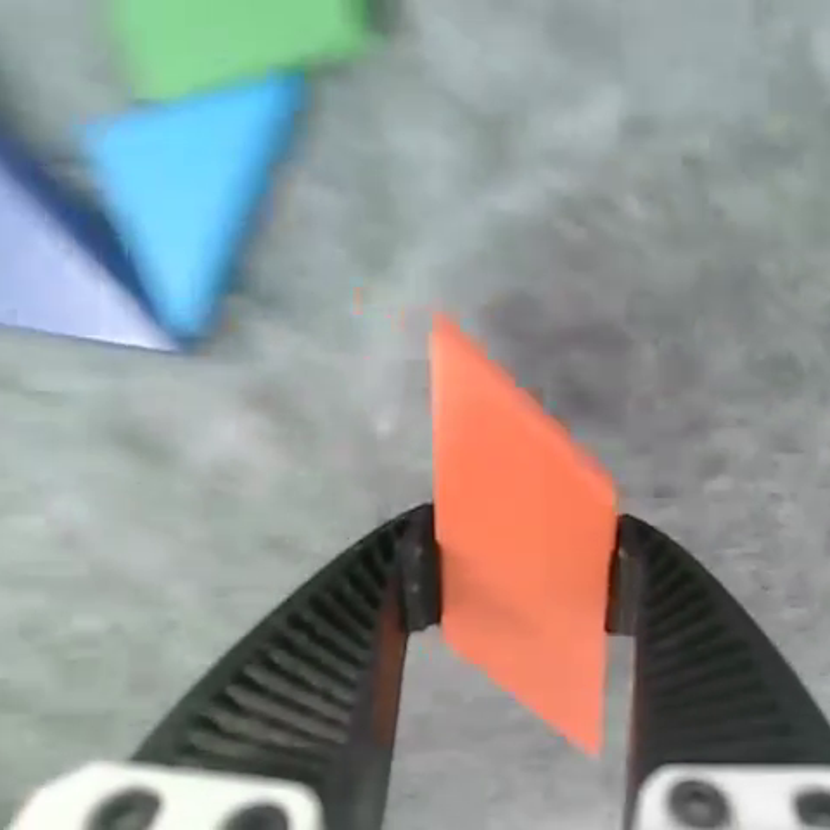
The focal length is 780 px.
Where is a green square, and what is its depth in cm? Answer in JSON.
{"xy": [223, 35], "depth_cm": 11.7}
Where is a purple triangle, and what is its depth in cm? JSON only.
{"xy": [31, 260], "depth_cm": 12.9}
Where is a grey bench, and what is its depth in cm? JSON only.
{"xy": [827, 260], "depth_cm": 13.8}
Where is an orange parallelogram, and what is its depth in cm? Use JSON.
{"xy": [502, 434], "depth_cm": 11.6}
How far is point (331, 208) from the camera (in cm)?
13.5
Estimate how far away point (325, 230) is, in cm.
13.7
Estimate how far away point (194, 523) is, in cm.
16.1
